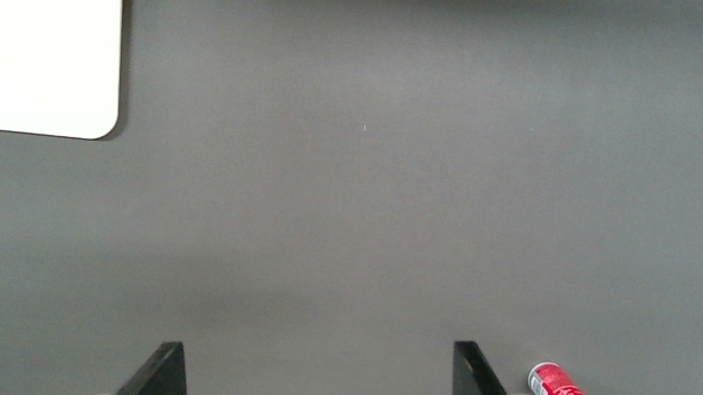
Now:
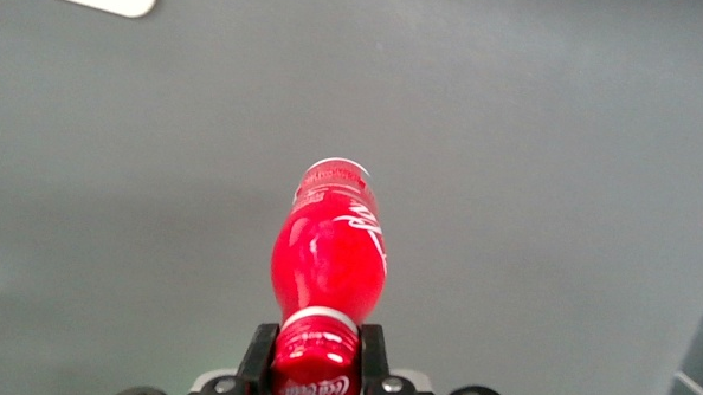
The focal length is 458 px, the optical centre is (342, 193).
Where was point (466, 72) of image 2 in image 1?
[463, 138]
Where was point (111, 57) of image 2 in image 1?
[81, 183]
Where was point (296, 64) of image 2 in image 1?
[278, 159]
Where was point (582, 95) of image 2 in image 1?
[592, 141]
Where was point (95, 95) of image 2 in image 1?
[69, 225]
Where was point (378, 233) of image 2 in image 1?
moved
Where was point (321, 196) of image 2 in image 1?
moved
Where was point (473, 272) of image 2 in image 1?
[507, 348]
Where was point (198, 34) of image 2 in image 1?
[169, 146]
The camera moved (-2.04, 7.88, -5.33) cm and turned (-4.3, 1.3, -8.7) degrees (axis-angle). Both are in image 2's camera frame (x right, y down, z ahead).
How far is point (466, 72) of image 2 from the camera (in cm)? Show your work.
In image 1: (463, 138)
Lens distortion: small
Without the rotation = (463, 138) rotated by (4.3, -1.3, 8.7) degrees = (463, 122)
Disparity in y = 122 − 72 = 50 px
Pixels from centre = 122 − 193 = -71 px
Depth = (focal length × move down − pixels from centre × move ahead) / disparity = (458 × 7.88 − (-71) × (-5.33)) / 50 = (3609.04 − 378.43) / 50 = 3230.61 / 50 = 64.6 cm
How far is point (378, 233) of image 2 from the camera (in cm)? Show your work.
In image 1: it moved, so can't triangulate
Depth by eye ≈ 18.3 cm
